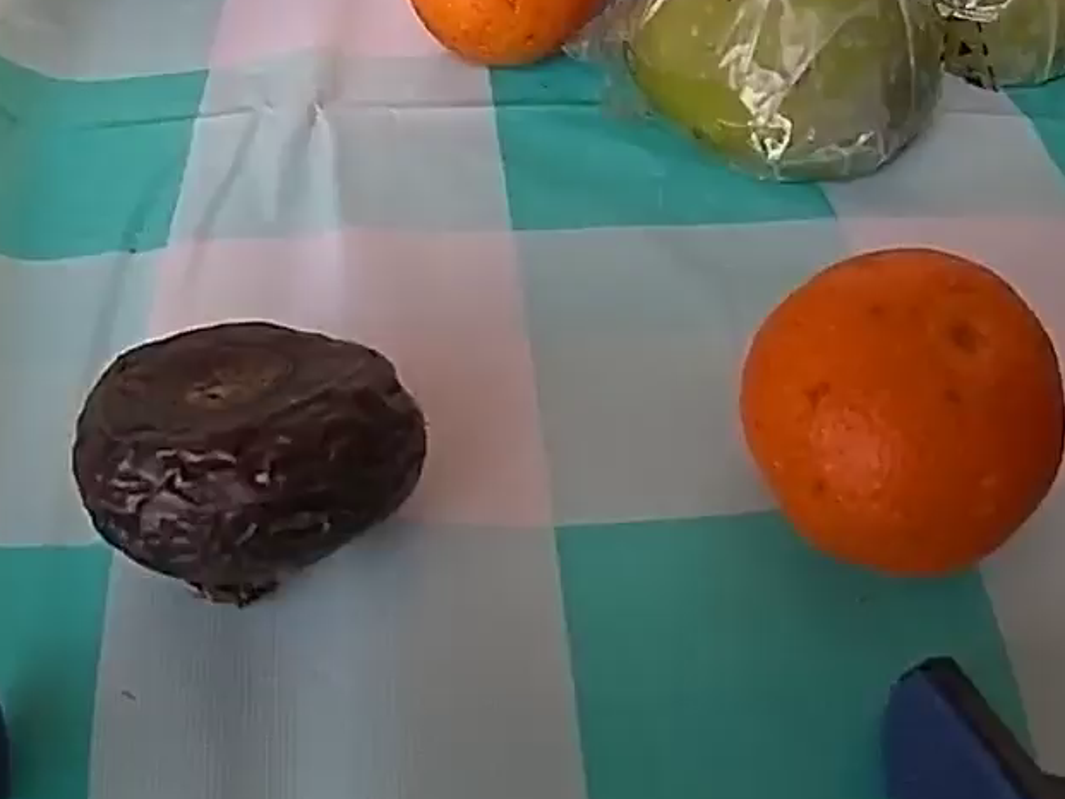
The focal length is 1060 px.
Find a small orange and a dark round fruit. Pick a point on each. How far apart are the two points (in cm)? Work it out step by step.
Small orange: at (902, 417), depth ≈ 10.7 cm
Dark round fruit: at (227, 456), depth ≈ 10.9 cm
Difference across the image ≈ 7.2 cm
Depth difference = 10.9 − 10.7 = 0.2 cm
Distance = √(difference across the image² + depth difference²) = √(7.2² + 0.2²) = 7.2 cm
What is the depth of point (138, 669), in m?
0.119
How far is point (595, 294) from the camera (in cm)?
16.0
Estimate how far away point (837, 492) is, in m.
0.111
